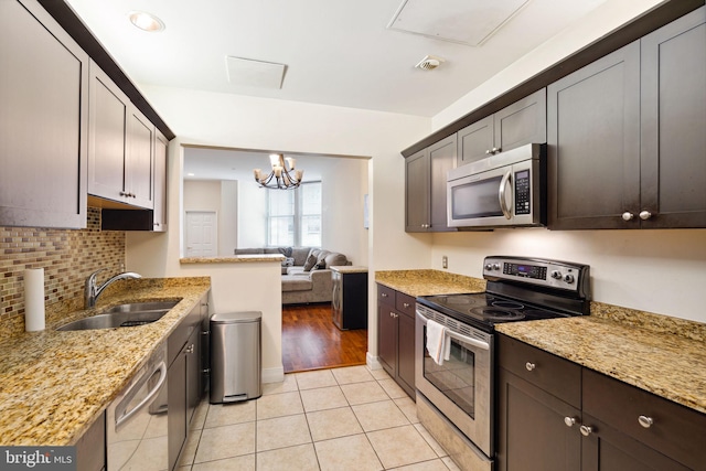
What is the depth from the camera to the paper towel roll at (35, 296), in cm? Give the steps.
Edge pixels: (33, 268), (35, 331)
Real span parallel to the image plane ≈ 29.7 cm
Span in the image = √((35 - 33)² + (331 - 268)²) = 63 px
Focal length ≈ 330 px
Distance from the camera = focal length × real span / span in the image = 330 × 29.7 / 63 = 155.6 cm
